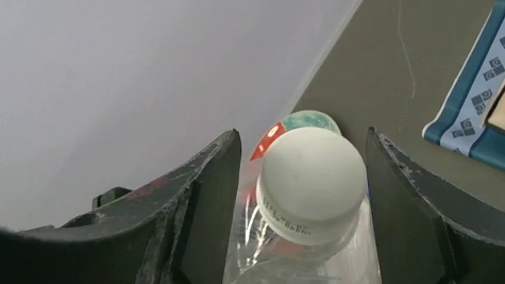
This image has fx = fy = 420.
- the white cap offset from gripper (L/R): 0.003 meters right
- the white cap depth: 0.148 meters
